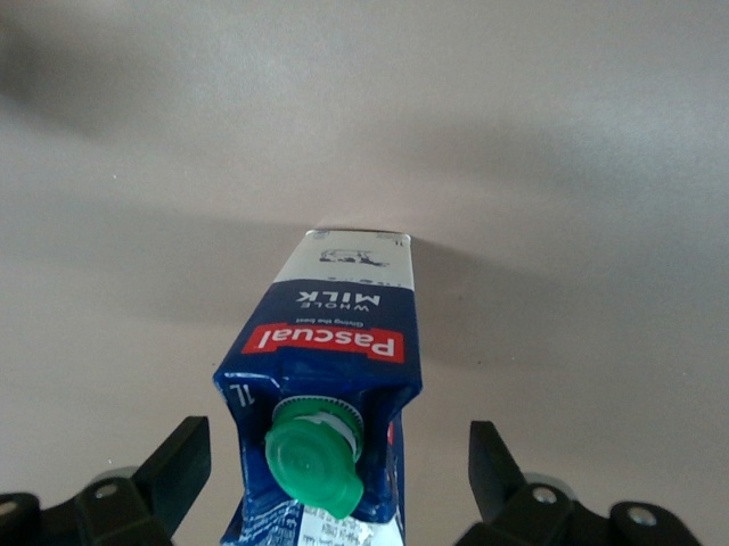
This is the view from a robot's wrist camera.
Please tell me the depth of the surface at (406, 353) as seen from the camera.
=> 15.9 centimeters
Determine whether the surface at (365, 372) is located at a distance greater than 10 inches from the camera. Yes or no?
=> no
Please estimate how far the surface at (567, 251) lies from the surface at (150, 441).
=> 38.9 centimeters
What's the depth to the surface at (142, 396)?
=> 38.0 centimeters
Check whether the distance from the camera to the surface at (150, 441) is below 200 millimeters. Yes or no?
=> no
